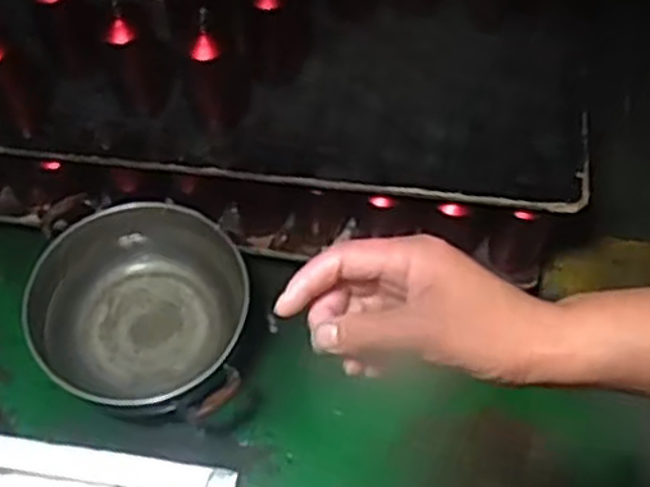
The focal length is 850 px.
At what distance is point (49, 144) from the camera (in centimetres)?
127.1

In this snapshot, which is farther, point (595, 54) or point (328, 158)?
point (595, 54)

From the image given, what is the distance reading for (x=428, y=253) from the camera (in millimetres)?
423

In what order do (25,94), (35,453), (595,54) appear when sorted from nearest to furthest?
1. (35,453)
2. (25,94)
3. (595,54)

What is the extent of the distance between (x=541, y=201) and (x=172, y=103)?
557mm

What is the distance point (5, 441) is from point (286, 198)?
2.688 feet

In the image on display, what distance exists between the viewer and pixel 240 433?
4.411 ft

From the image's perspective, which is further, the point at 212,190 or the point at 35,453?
the point at 212,190

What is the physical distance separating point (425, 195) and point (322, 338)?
81.7 centimetres

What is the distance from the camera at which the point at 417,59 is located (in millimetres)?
1412

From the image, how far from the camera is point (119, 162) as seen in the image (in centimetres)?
125.1

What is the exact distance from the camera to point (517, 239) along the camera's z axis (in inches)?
58.95

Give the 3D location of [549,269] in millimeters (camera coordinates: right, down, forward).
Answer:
(398, 47, 1525)

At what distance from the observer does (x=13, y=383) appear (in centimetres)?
126.5

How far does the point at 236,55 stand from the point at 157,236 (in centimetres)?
32.0

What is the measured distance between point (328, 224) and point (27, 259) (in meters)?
0.726

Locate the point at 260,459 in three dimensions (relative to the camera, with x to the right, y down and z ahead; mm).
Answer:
(-100, 336, 1315)

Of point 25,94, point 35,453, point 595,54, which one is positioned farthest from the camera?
point 595,54

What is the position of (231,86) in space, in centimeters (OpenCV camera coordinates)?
(-13.9, -23.4, 125.6)

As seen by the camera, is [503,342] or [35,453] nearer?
[503,342]

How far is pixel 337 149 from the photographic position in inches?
49.90

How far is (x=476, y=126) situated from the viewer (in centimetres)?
125.4

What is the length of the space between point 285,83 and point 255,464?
58.5cm
